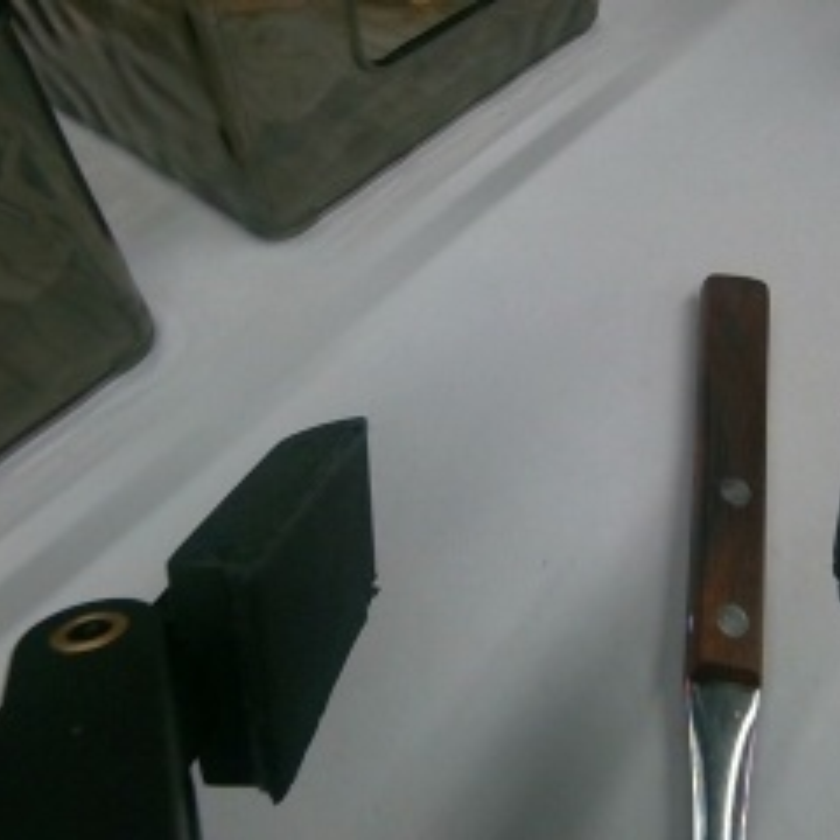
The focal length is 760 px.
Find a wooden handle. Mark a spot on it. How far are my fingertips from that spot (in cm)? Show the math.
Where the fingertips would meet: at (608, 463), depth ≈ 11.2 cm
Wooden handle: at (726, 628), depth ≈ 13.5 cm
Forward = object depth - fingertip depth = 13.5 - 11.2 = 2.3 cm
Right of the fingertips ≈ 2.3 cm
Down from the fingertips ≈ 3.1 cm
Straight-line distance = sqrt(forward^2 + right^2 + down^2) = sqrt(2.3^2 + 2.3^2 + 3.1^2) = 4.5 cm
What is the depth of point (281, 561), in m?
0.069
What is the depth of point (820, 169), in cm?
22.6
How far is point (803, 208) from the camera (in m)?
0.215
